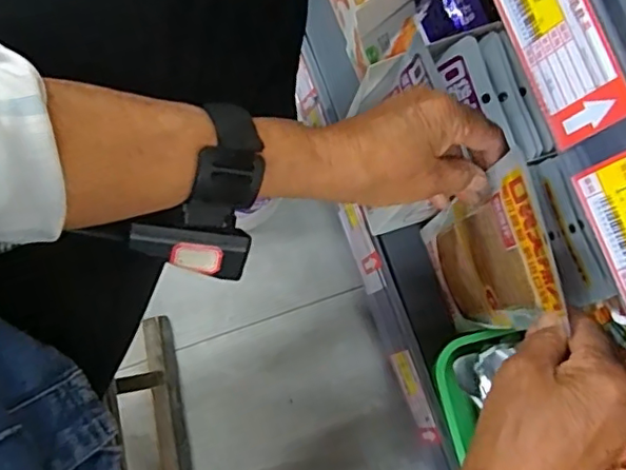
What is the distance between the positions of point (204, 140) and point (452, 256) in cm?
29.0

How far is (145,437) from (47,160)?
49.8 cm

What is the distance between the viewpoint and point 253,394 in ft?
2.316

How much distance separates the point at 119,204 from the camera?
0.993 ft

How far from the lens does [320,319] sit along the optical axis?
2.383 feet

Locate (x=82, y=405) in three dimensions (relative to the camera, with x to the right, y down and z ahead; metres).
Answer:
(-0.114, 0.084, 0.300)

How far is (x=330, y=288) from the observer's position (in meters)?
0.731

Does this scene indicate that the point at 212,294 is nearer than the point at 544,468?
No

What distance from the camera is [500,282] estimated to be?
421mm

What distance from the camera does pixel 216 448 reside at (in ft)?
2.264

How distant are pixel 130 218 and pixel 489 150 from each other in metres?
0.214

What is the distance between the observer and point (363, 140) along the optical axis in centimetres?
34.0

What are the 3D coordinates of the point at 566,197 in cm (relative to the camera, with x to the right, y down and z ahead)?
(18.8, -2.8, 44.9)

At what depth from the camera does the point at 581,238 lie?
44.1cm

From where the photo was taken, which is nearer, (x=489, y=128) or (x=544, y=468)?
(x=544, y=468)

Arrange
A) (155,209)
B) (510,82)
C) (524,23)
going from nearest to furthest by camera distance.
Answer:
(524,23), (155,209), (510,82)

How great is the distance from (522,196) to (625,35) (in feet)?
0.423

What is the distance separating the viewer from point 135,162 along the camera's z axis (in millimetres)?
289

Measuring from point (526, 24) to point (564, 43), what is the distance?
22mm

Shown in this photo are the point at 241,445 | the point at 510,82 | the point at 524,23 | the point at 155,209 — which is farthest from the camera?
the point at 241,445

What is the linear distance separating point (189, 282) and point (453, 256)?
337 millimetres

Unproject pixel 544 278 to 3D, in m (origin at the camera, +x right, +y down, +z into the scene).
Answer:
(0.136, 0.026, 0.356)
